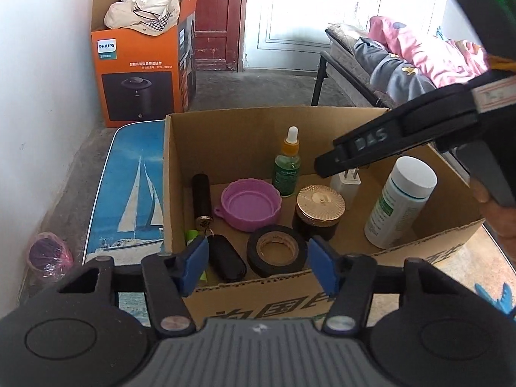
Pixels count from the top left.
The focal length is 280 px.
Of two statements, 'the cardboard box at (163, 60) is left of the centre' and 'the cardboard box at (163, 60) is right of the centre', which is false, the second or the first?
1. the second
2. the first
1.
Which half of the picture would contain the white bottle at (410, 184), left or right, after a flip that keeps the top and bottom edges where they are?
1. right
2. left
2.
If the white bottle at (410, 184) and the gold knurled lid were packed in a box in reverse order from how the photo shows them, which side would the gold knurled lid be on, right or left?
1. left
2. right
2.
